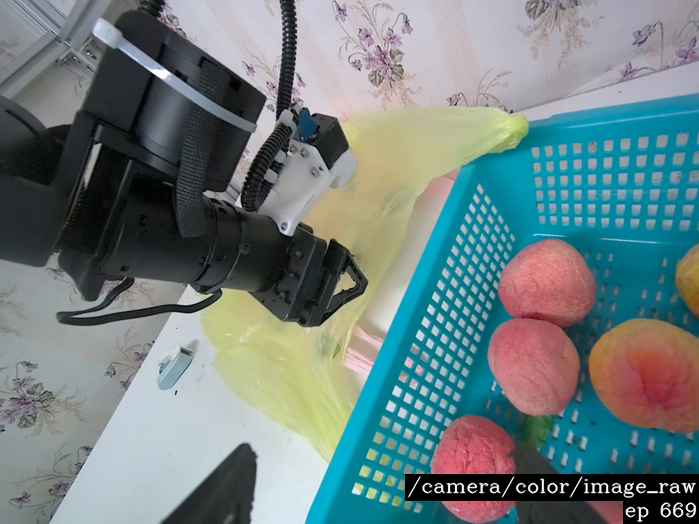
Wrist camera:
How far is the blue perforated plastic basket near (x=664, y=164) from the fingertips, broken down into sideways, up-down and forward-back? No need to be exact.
21cm right / 5cm up / 19cm forward

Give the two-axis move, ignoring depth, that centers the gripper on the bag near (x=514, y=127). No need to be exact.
10cm right / 7cm up

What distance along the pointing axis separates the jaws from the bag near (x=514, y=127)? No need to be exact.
21cm

